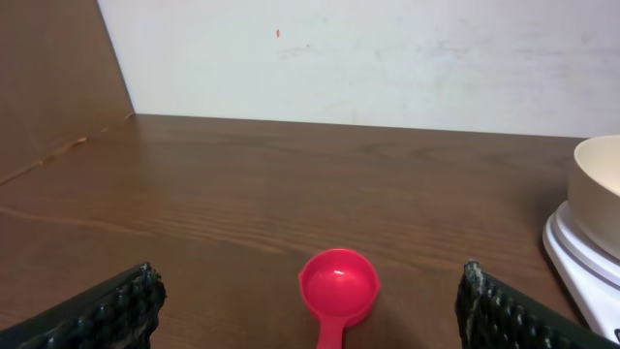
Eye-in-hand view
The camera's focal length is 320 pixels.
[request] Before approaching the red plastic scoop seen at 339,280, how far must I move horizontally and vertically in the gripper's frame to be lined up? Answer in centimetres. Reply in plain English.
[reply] To center the red plastic scoop seen at 339,280 on the tool axis, the gripper moves 2.5 centimeters right and 13.7 centimeters down.
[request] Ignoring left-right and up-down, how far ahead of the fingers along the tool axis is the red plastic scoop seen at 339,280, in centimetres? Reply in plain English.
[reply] The remaining forward travel before the fingers are even with the red plastic scoop seen at 339,280 is 14.0 centimeters.
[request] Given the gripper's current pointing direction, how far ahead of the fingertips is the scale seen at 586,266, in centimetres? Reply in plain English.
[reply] The forward offset of the scale seen at 586,266 from the gripper's fingertips along the tool axis is 13.9 centimeters.
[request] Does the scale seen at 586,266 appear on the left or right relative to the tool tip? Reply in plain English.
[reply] Compared with the jaws, the scale seen at 586,266 is off to the right.
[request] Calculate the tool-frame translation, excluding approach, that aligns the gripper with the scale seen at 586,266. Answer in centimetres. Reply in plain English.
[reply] In the gripper's own frame, pointing the fingers straight at the scale seen at 586,266 calls for a shift of 24.0 centimeters right and 11.9 centimeters down.
